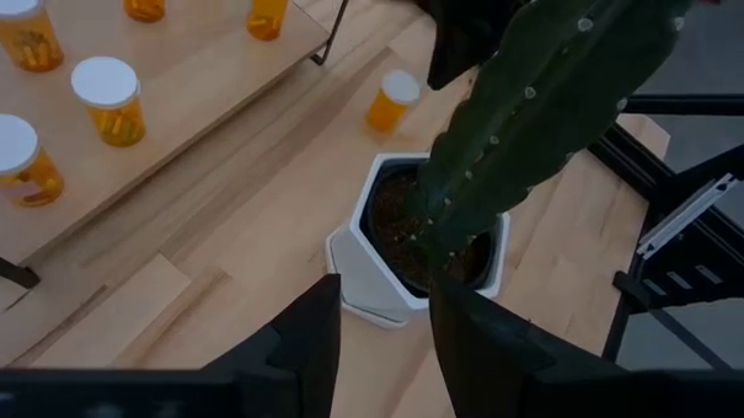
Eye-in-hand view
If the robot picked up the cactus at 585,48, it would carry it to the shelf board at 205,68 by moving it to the left in the frame.
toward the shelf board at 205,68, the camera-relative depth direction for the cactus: farther
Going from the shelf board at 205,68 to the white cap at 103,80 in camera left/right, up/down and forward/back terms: 1.4 inches left, 2.1 inches down and 4.4 inches back.
